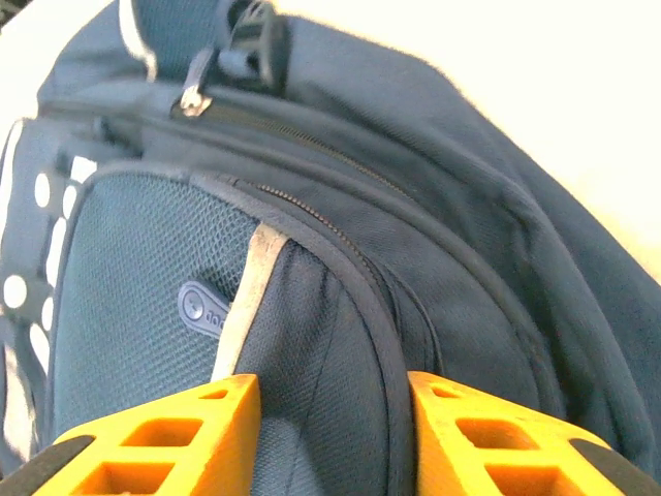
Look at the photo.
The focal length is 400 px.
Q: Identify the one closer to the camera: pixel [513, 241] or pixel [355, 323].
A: pixel [355, 323]
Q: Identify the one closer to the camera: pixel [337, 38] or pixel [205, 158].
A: pixel [205, 158]
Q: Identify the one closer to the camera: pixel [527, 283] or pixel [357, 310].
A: pixel [357, 310]
